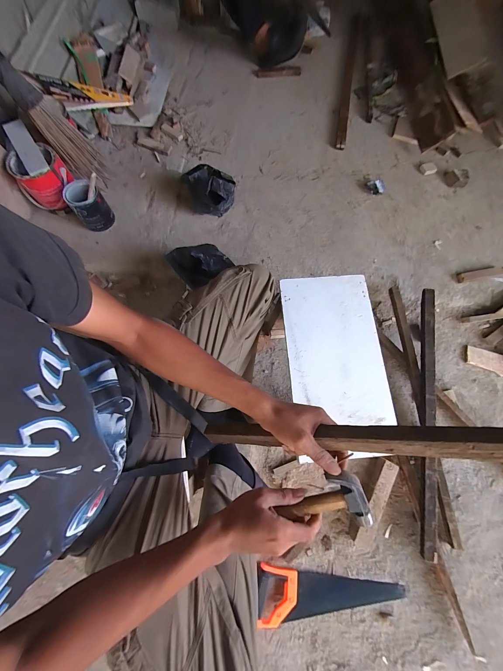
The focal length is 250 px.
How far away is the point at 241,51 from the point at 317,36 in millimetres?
373

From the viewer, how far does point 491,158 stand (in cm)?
111.2

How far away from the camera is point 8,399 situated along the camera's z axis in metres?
0.204

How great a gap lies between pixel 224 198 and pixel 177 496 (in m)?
0.840

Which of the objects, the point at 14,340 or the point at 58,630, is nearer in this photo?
the point at 14,340

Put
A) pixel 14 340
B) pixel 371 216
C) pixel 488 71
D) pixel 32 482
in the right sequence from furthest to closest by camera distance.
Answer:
1. pixel 488 71
2. pixel 371 216
3. pixel 32 482
4. pixel 14 340

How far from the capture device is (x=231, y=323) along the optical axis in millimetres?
551

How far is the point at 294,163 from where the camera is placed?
1001mm

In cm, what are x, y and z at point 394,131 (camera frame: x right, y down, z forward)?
(62.7, -89.5, 110.4)

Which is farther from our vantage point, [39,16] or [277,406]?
[39,16]

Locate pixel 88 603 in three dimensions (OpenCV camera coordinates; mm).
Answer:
(-191, 313, 293)

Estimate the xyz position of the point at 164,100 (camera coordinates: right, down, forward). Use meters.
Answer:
(-0.374, -1.014, 1.083)

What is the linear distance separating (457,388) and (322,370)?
591mm

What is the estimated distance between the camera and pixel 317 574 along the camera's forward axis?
2.260 ft

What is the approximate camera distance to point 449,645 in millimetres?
643

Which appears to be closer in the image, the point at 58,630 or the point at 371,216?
the point at 58,630

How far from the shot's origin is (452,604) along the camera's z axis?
0.661 m

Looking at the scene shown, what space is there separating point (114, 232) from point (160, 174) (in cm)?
31.3

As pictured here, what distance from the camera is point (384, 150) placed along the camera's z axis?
3.471ft

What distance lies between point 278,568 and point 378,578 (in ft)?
0.899

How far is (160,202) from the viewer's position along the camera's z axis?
953 millimetres

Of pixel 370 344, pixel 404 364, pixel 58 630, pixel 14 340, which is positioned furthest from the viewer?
pixel 404 364

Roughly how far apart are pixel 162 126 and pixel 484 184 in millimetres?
1371
